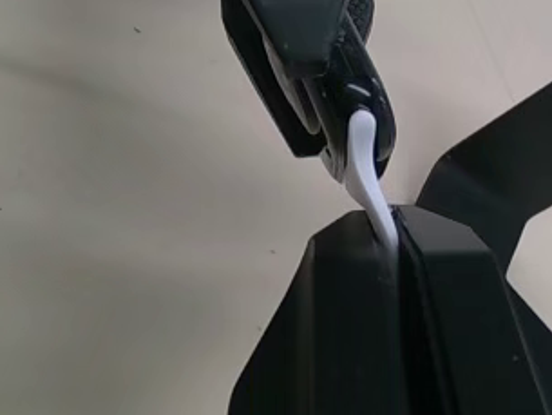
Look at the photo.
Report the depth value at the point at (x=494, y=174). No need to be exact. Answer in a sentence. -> Looking through the camera, the point at (x=494, y=174) is about 26 cm away.
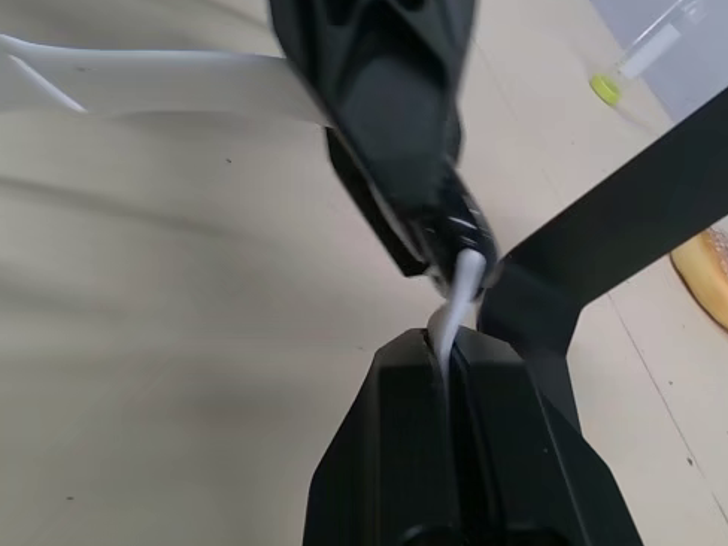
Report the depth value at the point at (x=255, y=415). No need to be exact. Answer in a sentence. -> Looking through the camera, the point at (x=255, y=415) is about 16 cm away.
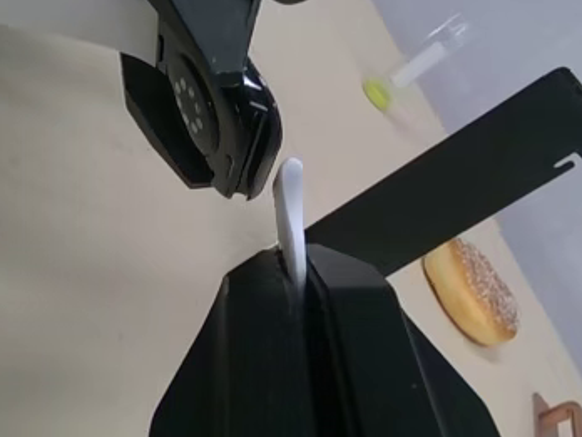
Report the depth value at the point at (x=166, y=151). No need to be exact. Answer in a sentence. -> Looking through the camera, the point at (x=166, y=151) is about 15 cm away.
